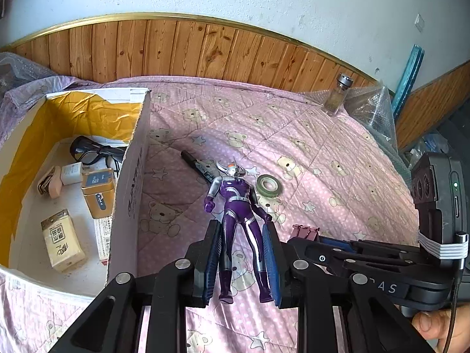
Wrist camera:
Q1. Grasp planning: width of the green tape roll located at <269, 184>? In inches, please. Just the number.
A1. 2.1

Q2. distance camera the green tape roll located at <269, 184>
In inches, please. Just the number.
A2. 14.8

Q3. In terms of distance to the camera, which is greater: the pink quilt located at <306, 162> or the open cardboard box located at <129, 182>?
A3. pink quilt

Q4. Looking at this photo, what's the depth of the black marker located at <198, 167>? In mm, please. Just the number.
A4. 344

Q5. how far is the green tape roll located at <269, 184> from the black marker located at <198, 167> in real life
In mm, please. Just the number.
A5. 137

